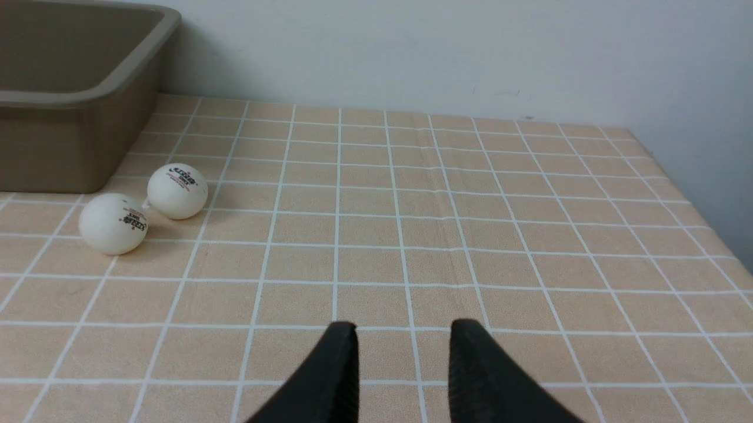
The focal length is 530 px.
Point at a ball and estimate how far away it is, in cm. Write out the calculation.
Location: (113, 225)
Opposite edges: (100, 251), (127, 195)
Size in the image = √((127 - 100)² + (251 - 195)²) = 62 px
True size ≈ 3.9 cm
Depth = focal length × true size / size in the image = 530 × 3.9 / 62 = 33.3 cm
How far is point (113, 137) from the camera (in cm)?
40.8
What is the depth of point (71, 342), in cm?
29.5
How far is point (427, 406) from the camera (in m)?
0.28
